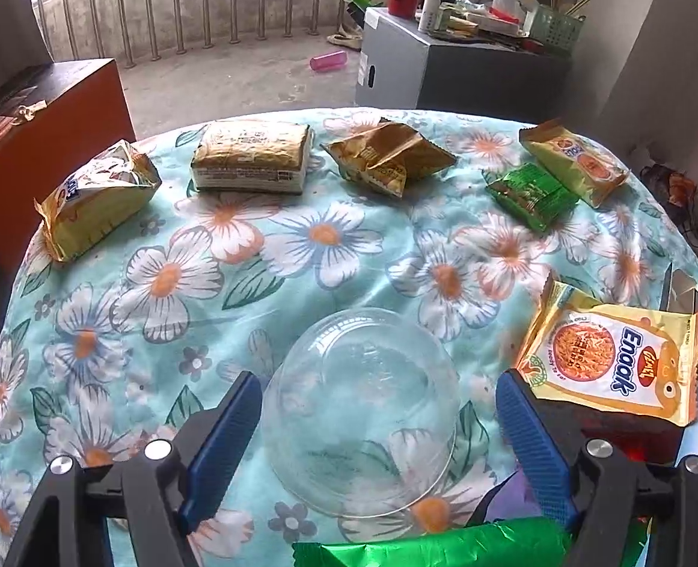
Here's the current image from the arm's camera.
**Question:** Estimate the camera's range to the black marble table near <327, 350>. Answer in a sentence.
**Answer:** I don't see any black marble table in this image.

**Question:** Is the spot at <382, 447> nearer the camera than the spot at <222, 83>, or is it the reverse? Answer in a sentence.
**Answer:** The closer one is the spot at <382, 447>.

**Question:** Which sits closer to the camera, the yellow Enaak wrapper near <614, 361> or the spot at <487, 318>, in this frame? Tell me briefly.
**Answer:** The yellow Enaak wrapper near <614, 361>.

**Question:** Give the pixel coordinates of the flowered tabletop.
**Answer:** <258, 260>

